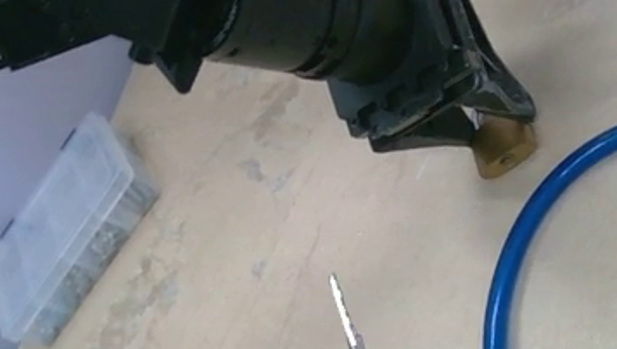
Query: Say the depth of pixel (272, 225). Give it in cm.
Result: 57.0 centimeters
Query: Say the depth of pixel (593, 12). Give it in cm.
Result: 43.6 centimeters
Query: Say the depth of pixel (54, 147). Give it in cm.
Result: 84.6 centimeters
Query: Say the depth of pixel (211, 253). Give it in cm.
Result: 61.1 centimeters
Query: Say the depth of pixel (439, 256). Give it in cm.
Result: 44.1 centimeters
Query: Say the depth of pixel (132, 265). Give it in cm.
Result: 69.2 centimeters
